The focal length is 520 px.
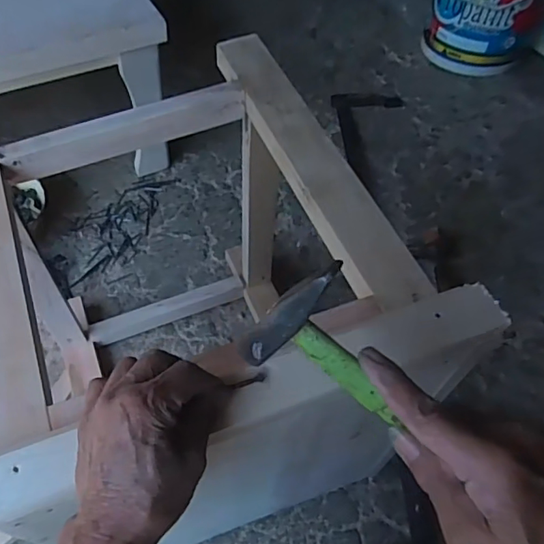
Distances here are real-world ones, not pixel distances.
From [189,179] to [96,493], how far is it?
96.8 cm

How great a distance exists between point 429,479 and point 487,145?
3.910 ft

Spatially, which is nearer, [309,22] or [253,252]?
[253,252]

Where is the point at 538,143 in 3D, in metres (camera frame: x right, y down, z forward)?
(0.616, -0.295, 1.333)

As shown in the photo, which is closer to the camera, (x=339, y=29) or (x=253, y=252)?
(x=253, y=252)

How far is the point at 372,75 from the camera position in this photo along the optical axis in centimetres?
147.2

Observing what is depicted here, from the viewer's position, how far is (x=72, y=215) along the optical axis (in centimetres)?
109.5

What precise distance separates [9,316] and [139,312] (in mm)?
497

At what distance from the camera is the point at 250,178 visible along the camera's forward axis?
2.446 feet

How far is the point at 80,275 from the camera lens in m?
1.008

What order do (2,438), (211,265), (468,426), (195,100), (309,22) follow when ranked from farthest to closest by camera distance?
(309,22), (211,265), (195,100), (2,438), (468,426)

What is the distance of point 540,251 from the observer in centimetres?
113.1

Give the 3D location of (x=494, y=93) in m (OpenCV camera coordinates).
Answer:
(0.560, -0.451, 1.451)

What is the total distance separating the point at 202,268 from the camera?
3.442 ft

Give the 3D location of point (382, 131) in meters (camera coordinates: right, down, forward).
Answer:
(0.258, -0.332, 1.325)

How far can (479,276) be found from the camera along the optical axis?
1.095m

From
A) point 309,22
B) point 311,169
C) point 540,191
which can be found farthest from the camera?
point 309,22

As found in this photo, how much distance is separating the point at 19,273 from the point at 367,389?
34.0 centimetres

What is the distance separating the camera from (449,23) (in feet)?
4.605

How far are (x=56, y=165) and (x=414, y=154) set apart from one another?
0.934 meters

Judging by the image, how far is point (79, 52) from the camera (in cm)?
86.9

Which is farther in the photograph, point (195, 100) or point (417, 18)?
point (417, 18)

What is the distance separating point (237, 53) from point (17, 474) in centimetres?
53.1
